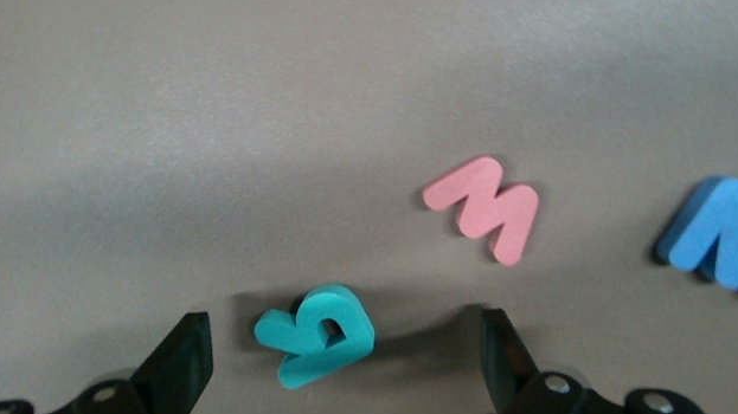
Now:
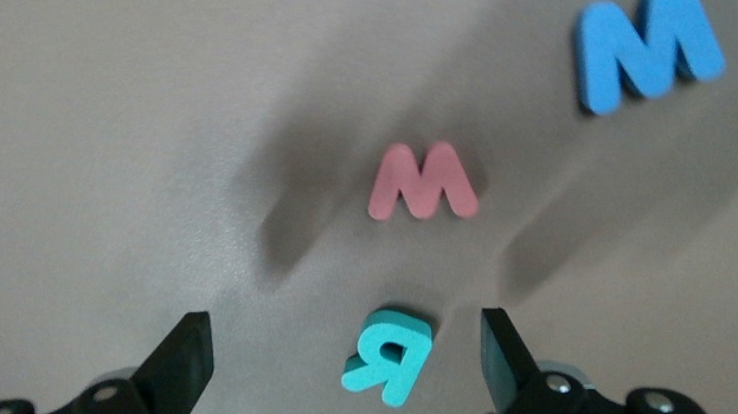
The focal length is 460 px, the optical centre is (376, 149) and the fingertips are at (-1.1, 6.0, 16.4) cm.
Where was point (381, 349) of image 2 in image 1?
[322, 321]
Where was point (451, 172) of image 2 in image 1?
[522, 216]
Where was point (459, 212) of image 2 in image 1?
[499, 254]
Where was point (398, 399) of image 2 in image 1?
[295, 380]
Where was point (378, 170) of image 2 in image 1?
[463, 165]
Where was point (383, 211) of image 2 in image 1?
[439, 201]
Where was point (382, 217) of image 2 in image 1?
[434, 206]
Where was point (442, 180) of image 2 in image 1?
[509, 217]
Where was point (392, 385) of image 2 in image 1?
[300, 363]
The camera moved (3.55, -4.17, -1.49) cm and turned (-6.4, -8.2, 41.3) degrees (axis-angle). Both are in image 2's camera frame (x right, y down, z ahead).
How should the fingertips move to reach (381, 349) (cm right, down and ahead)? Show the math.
Same point in image 1: (322, 321)
Lens distortion: small
With the camera's turn undone = (322, 321) rotated by (6.4, 8.2, -41.3) degrees = (490, 241)
Shift in x = 490 − 381 = 109 px
Pixels from centre = 490 − 376 = 114 px
Depth = (focal length × move right − pixels from centre × move ahead) ÷ shift = (460 × 3.55 − 114 × (-1.49)) ÷ 109 = (1633 − (-169.86)) ÷ 109 = 1802.86 ÷ 109 = 16.5 cm
Right of the camera = (x − centre x) × depth ÷ focal length = (381 − 376) × 16.5 ÷ 460 = 0.2 cm
Down from the camera = (y − centre y) × depth ÷ focal length = (349 − 149) × 16.5 ÷ 460 = 7.2 cm
Offset = (right, down, depth) − fingertips = (0.2, 7.2, 16.5) − (-1.1, 6.0, 16.4) = (1.3, 1.2, 0.1) cm
Would the fingertips close on that exact spot? maybe
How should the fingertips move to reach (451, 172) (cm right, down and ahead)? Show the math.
Same point in image 1: (522, 216)
Lens distortion: small
With the camera's turn undone = (522, 216) rotated by (6.4, 8.2, -41.3) degrees = (584, 27)
Shift in y = 27 − 172 = -145 px
Pixels from centre = 27 − 149 = -122 px
Depth = (focal length × move down − pixels from centre × move ahead) ÷ shift = (460 × (-4.17) − (-122) × (-1.49)) ÷ (-145) = (-1918.2 − 181.78) ÷ (-145) = -2099.98 ÷ (-145) = 14.5 cm
Right of the camera = (x − centre x) × depth ÷ focal length = (451 − 376) × 14.5 ÷ 460 = 2.4 cm
Down from the camera = (y − centre y) × depth ÷ focal length = (172 − 149) × 14.5 ÷ 460 = 0.7 cm
Offset = (right, down, depth) − fingertips = (2.4, 0.7, 14.5) − (-1.1, 6.0, 16.4) = (3.5, -5.3, -1.9) cm
Would the fingertips close on that exact spot? no
